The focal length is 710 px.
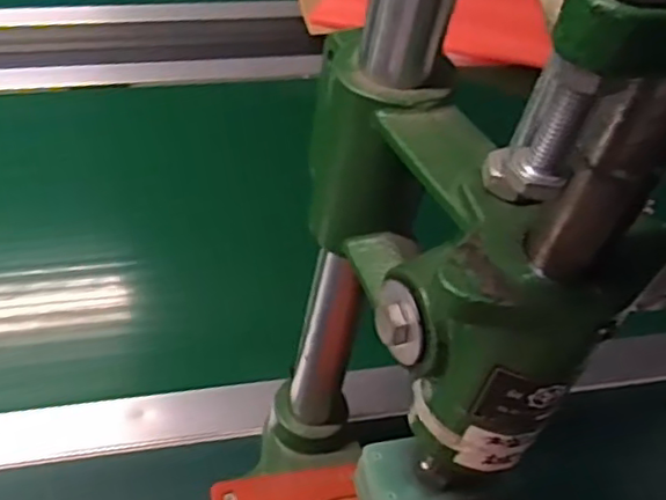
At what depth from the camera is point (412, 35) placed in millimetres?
255

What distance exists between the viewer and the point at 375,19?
25.3 centimetres

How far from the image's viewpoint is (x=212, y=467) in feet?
1.750

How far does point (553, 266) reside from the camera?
0.197 meters

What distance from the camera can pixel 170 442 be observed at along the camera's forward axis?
0.465 meters

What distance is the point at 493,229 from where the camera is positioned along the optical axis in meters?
0.209

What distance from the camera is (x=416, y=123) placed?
0.255 m

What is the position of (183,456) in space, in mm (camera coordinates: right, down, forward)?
(-118, 160, 532)

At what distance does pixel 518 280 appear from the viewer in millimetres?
198

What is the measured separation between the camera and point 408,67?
10.32 inches
